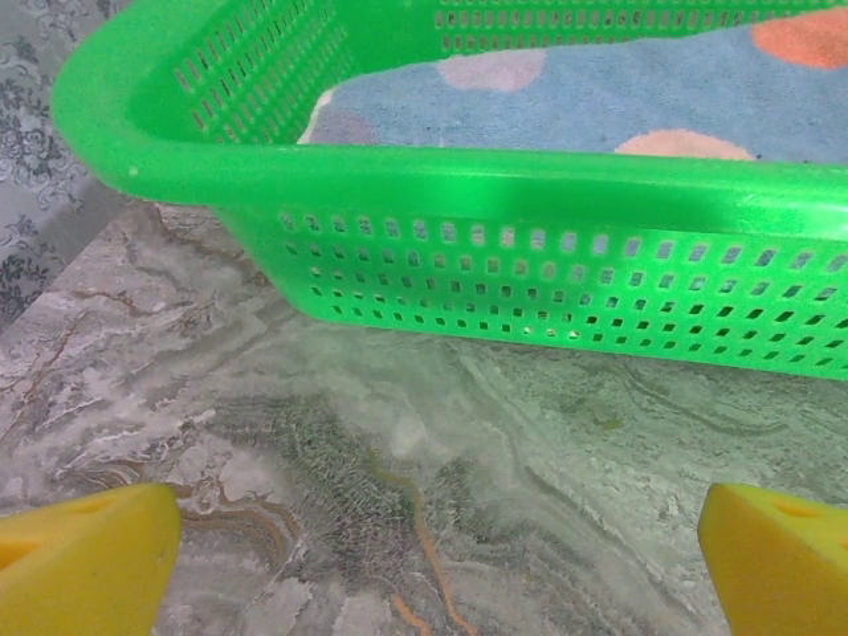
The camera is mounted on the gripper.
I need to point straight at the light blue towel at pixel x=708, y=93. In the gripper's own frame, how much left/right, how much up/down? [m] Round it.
Move 0.10 m right and 0.06 m up.
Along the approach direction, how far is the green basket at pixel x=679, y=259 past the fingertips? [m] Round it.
Around 0.05 m to go.
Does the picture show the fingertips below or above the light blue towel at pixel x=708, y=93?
The fingertips appear below the light blue towel at pixel x=708, y=93 in the picture.
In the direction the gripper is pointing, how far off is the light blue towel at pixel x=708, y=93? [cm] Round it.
15 cm from the fingertips.
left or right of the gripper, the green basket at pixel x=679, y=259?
Confirmed: right.
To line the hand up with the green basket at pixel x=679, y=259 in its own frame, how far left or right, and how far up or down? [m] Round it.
It's 0.06 m right and 0.03 m up in the gripper's frame.
